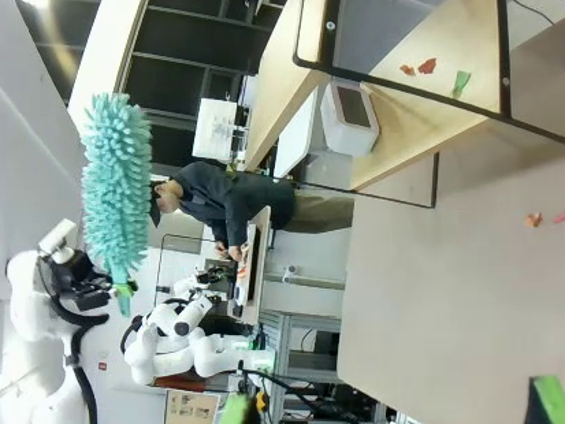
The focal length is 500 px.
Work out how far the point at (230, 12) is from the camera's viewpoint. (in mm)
approx. 6002 mm

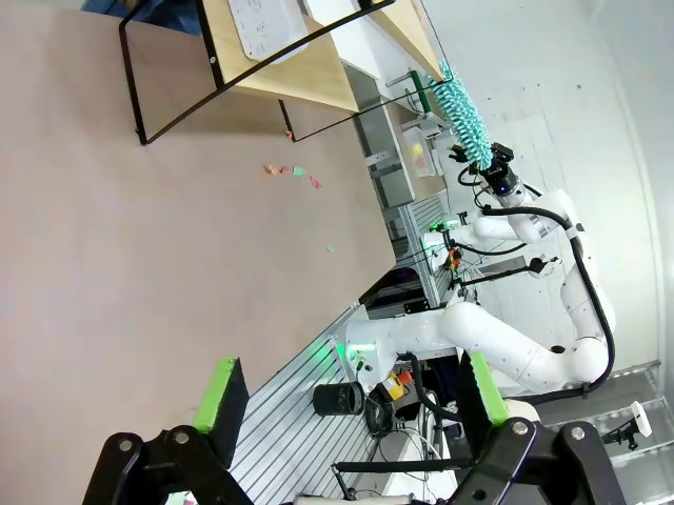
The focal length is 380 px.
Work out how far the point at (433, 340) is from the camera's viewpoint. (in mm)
approx. 981 mm

